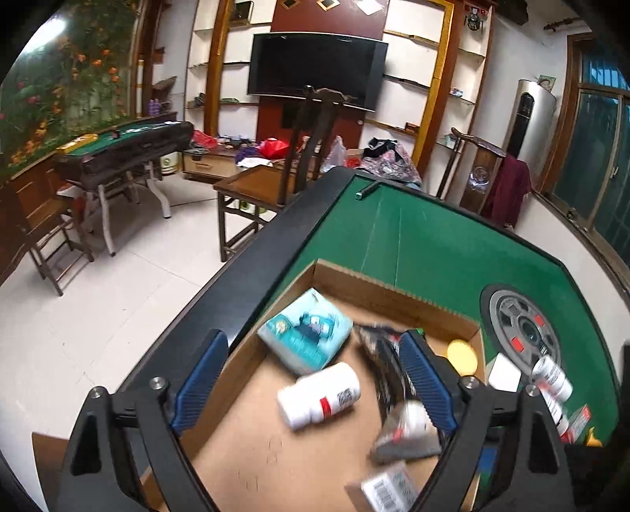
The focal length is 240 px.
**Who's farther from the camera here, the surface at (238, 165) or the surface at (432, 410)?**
surface at (238, 165)

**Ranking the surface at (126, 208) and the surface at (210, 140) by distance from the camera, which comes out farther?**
surface at (210, 140)

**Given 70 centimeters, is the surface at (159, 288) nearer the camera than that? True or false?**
false

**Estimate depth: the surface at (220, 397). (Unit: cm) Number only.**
14.7

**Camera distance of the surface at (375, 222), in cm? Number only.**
43.4

